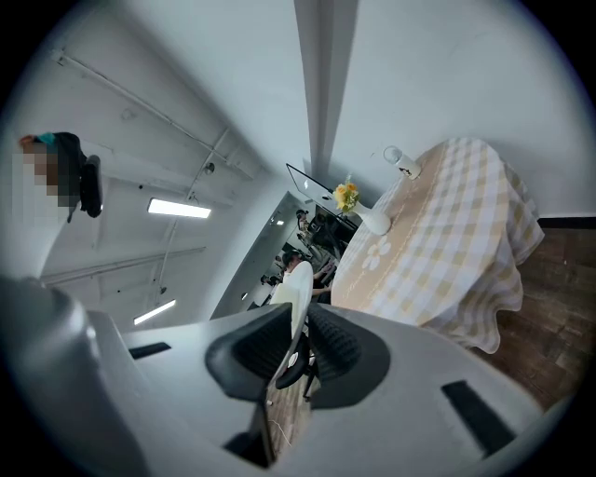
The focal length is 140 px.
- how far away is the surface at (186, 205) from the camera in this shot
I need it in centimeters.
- 196 centimeters
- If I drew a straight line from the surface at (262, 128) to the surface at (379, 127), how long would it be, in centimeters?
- 123 centimeters
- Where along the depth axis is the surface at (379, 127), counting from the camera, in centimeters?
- 63 centimeters
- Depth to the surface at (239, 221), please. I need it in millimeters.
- 3895 millimeters
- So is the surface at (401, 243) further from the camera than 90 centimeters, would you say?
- no
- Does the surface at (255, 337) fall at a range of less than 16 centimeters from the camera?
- yes
